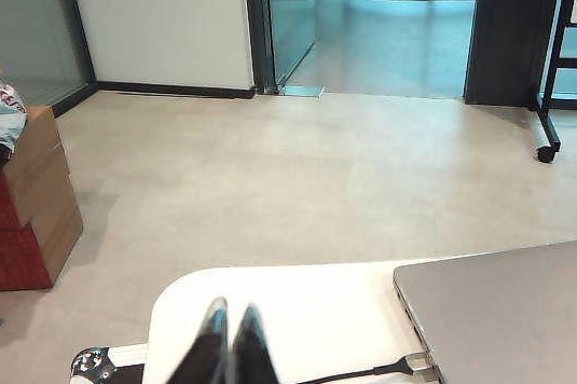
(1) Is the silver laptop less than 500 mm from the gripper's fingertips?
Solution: yep
